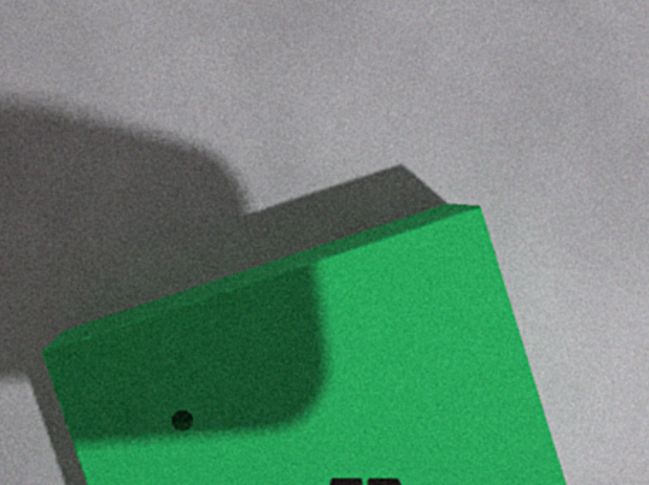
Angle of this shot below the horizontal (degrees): 81
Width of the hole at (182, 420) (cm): 0.5
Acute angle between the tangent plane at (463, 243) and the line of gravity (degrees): 90
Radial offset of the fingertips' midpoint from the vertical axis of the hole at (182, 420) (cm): 3.5
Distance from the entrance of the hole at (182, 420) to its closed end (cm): 0.7
